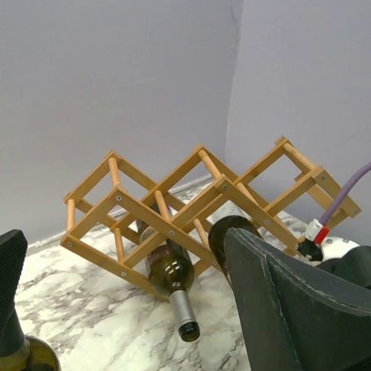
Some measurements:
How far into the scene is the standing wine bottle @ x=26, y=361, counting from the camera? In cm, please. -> That's 27.6 cm.
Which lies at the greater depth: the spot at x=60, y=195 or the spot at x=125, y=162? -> The spot at x=60, y=195.
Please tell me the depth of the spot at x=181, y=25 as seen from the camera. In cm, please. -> 74.6 cm.
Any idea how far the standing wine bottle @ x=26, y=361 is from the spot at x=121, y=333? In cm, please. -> About 28.8 cm.
